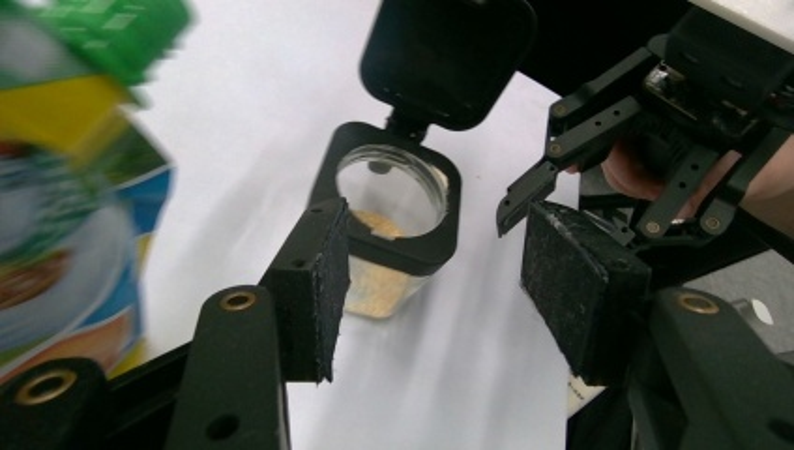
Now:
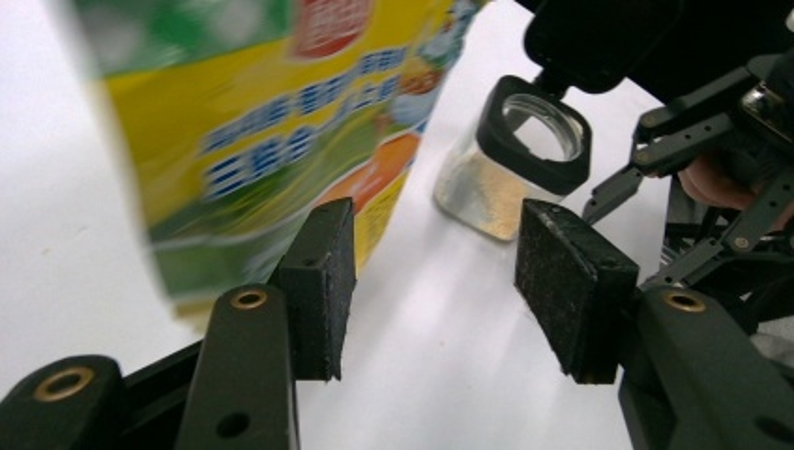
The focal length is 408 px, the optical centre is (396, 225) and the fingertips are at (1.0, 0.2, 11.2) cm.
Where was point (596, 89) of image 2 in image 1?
[461, 125]
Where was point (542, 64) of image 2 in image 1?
[390, 102]
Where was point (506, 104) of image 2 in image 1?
[348, 160]
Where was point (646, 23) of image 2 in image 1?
[502, 45]
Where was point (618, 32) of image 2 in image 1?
[472, 58]
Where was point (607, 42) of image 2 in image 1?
[461, 69]
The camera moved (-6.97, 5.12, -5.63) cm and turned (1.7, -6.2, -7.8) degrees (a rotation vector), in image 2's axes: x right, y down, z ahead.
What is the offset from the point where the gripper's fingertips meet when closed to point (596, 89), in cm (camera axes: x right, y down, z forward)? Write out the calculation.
In image 1: (461, 125)
Lens distortion: small
Without the rotation = (461, 125) rotated by (-1.7, 6.2, 7.8) degrees = (519, 148)
Disparity in x = 519 − 596 = -77 px
Pixels from centre = 519 − 396 = 123 px
Depth = (focal length × move right − pixels from centre × move ahead) / disparity = (408 × (-6.97) − 123 × (-5.63)) / (-77) = (-2843.76 − (-692.49)) / (-77) = -2151.27 / (-77) = 27.9 cm
Right of the camera ≈ 13.8 cm
Down from the camera ≈ -9.4 cm
From the fingertips = (right, down, depth) − fingertips = (13.8, -9.4, 27.9) − (1.0, 0.2, 11.2) = (12.8, -9.6, 16.7) cm
Would the fingertips close on that exact spot? no
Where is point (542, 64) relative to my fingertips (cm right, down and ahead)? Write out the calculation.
In image 1: (390, 102)
Lens distortion: small
Without the rotation = (390, 102) rotated by (-1.7, 6.2, 7.8) degrees = (450, 118)
Disparity in x = 450 − 542 = -92 px
Pixels from centre = 450 − 396 = 54 px
Depth = (focal length × move right − pixels from centre × move ahead) / disparity = (408 × (-6.97) − 54 × (-5.63)) / (-92) = (-2843.76 − (-304.02)) / (-92) = -2539.74 / (-92) = 27.6 cm
Right of the camera = (x − centre x) × depth / focal length = (542 − 396) × 27.6 / 408 = 9.9 cm
Down from the camera = (y − centre y) × depth / focal length = (64 − 225) × 27.6 / 408 = -10.9 cm
From the fingertips = (right, down, depth) − fingertips = (9.9, -10.9, 27.6) − (1.0, 0.2, 11.2) = (8.9, -11.1, 16.4) cm
Would the fingertips close on that exact spot? no
